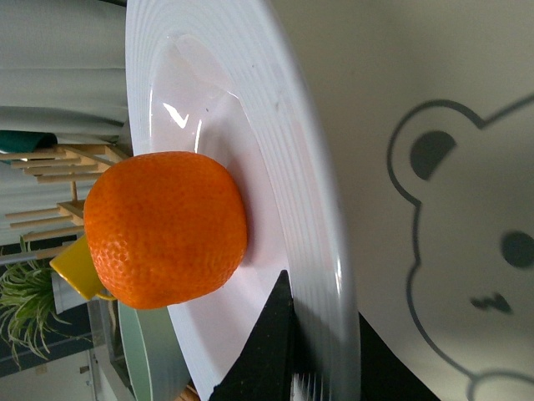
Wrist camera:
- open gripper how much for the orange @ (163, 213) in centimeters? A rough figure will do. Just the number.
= 6
